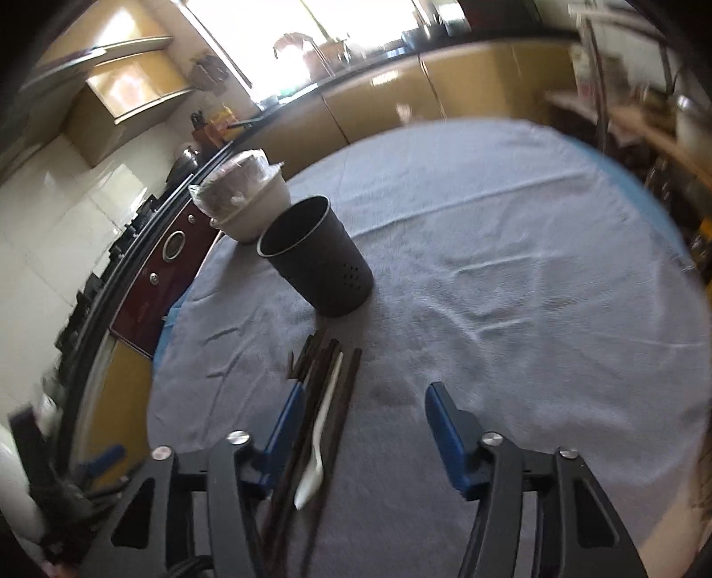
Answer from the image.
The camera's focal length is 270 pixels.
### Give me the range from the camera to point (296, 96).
33 in

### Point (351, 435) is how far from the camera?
8 in

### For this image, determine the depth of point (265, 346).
12 in

